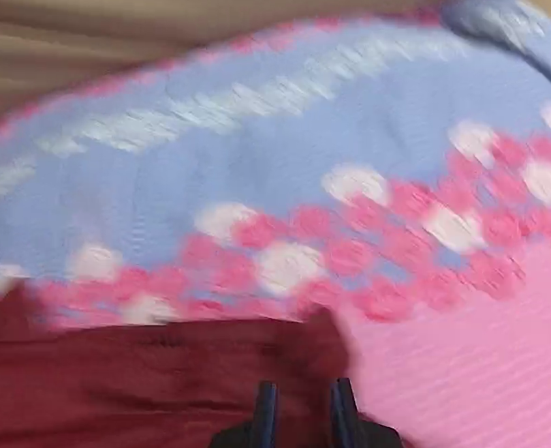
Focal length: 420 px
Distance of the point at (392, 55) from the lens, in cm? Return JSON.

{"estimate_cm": 36.4}

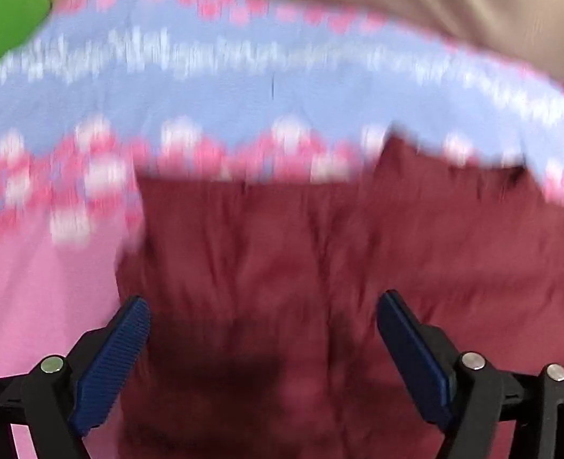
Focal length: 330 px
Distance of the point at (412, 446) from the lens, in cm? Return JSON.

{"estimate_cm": 12.4}

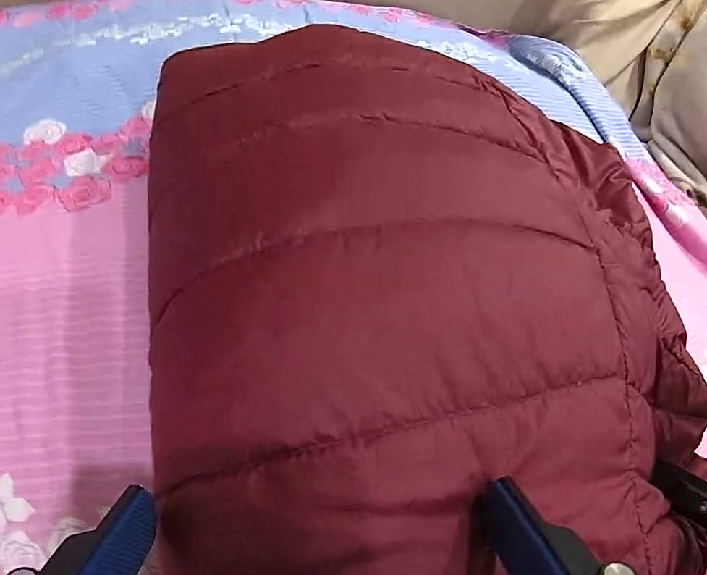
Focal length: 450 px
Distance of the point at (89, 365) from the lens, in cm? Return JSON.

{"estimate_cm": 15.4}

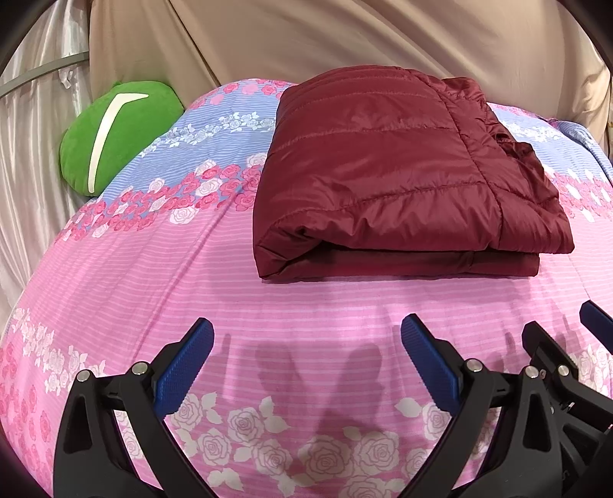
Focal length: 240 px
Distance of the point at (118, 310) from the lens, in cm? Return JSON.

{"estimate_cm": 14.6}

